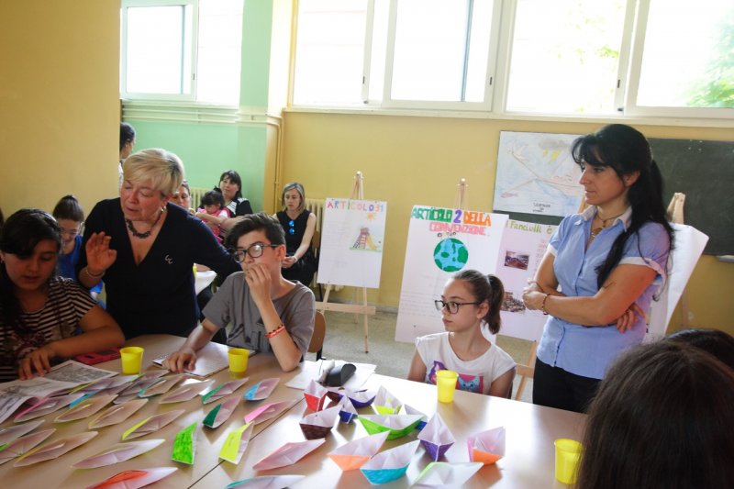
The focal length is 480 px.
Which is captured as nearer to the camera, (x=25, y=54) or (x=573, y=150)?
(x=573, y=150)

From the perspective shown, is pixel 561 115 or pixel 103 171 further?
pixel 561 115

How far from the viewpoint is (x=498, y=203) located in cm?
474

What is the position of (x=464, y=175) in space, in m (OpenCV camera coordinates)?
(0.98, -0.69, 4.86)

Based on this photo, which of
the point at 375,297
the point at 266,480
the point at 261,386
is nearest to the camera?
the point at 266,480

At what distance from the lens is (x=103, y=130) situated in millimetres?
2668

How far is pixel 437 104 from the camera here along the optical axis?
4867 millimetres

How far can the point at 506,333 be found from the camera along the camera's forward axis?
326cm

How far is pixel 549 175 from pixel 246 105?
3.20 metres

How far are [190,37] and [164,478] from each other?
577 cm

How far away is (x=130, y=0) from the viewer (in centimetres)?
589

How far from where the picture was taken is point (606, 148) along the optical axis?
5.12ft

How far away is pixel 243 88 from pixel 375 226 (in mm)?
2404

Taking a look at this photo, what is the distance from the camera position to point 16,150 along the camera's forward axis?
2.23 metres

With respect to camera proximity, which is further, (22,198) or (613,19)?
(613,19)

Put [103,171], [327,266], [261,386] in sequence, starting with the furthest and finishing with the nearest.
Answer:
[327,266] > [103,171] > [261,386]

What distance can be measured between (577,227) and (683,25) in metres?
3.63

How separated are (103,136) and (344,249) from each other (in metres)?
1.93

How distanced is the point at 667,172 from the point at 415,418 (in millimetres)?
4081

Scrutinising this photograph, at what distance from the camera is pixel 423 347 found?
1922 millimetres

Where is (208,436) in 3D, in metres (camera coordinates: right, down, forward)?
(-0.39, 0.47, 1.19)

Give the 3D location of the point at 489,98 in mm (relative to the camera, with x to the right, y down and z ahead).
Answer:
(1192, -1420, 4711)

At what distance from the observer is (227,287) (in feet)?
6.32
